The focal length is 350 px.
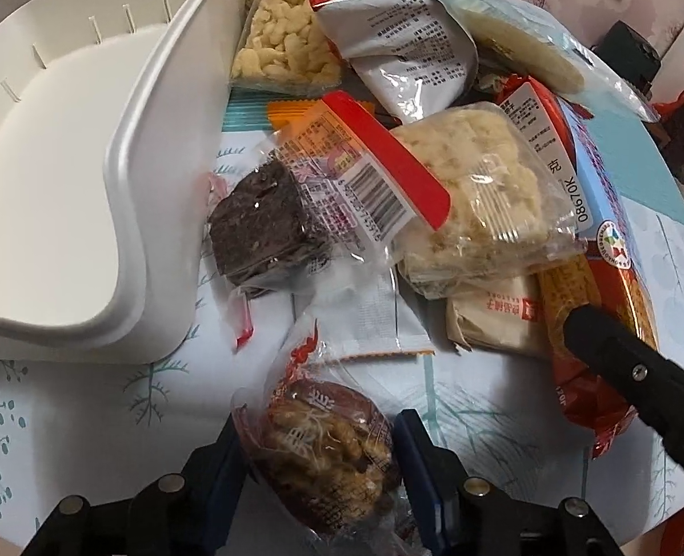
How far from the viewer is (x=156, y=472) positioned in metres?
0.114

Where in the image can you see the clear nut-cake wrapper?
(322, 452)

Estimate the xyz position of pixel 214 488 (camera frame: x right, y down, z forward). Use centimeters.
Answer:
(-2.9, 4.7, 6.6)

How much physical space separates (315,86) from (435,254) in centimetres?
11.4

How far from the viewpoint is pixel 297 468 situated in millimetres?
82

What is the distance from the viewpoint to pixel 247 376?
5.05 inches

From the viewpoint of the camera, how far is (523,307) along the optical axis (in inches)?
5.29

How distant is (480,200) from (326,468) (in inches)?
3.90

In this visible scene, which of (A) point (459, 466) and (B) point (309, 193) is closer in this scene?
(A) point (459, 466)

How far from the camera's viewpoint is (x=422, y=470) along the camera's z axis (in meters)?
0.077

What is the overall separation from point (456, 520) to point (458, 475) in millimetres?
15

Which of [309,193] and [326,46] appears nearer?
[309,193]

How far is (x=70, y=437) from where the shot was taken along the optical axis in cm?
11.3

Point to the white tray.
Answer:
[37,170]

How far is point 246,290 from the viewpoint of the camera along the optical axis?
0.130m

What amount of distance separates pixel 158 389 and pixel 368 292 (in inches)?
3.69

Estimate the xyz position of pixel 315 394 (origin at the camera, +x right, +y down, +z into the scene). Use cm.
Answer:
(-0.7, 3.3, 9.6)

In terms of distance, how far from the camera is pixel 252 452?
3.39 inches

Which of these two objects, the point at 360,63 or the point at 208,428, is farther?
the point at 360,63
